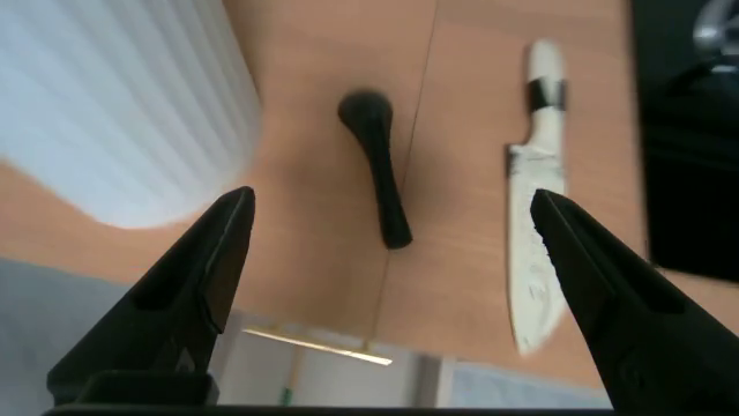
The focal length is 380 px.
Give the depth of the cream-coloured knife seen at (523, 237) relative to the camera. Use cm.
About 25.5 centimeters
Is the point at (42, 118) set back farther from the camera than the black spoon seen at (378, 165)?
No
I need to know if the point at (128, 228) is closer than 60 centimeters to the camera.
Yes
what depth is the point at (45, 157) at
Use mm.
About 185 millimeters
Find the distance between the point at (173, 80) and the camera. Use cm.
About 19.7 centimeters
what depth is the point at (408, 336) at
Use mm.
About 237 millimeters
